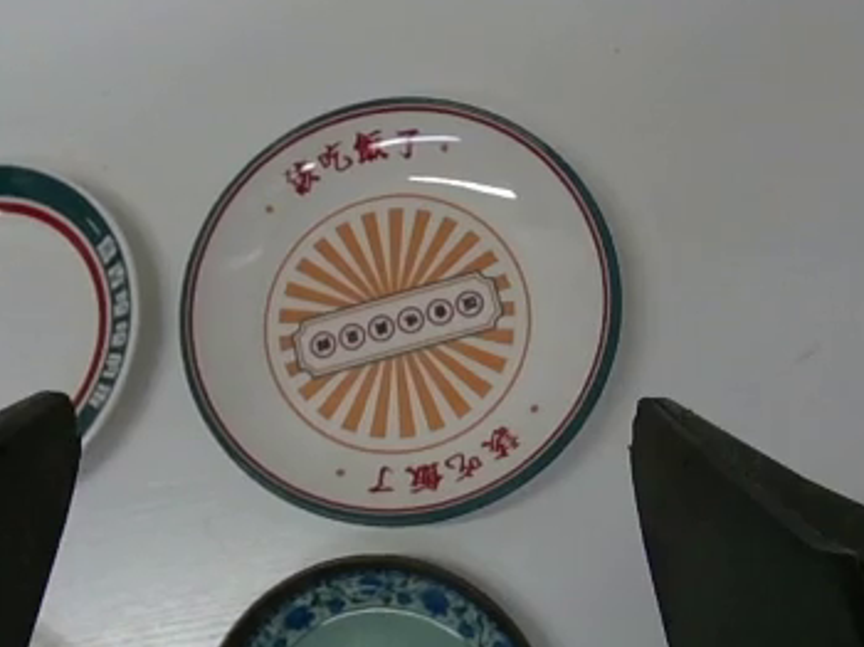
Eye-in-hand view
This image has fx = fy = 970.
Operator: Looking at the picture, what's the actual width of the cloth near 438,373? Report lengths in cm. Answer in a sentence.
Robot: I can't tell, because I don't see any cloth.
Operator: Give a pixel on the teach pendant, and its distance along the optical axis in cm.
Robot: I don't see the teach pendant anywhere in the frame.
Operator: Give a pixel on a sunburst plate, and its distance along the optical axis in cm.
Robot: 398,309, 45.3 centimeters
